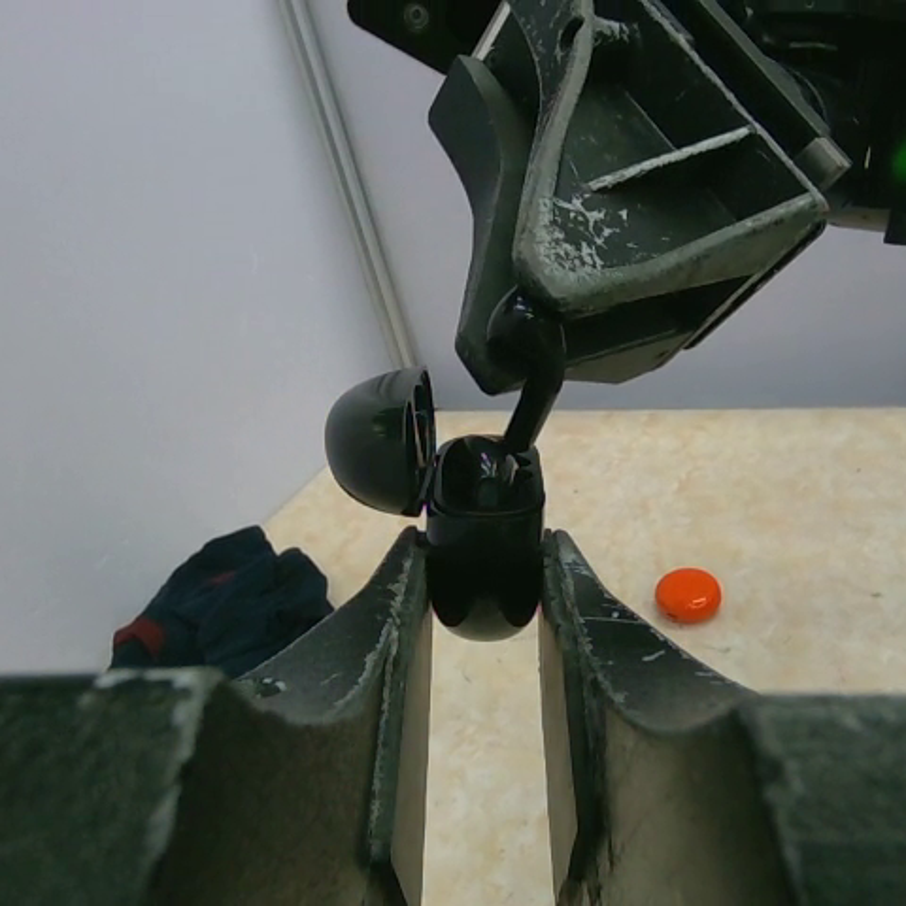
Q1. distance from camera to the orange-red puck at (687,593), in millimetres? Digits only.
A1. 551

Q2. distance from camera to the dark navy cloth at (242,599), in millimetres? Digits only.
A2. 607

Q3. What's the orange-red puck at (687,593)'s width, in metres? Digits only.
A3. 0.048

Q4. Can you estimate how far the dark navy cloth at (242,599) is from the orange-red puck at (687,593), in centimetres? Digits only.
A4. 35.7

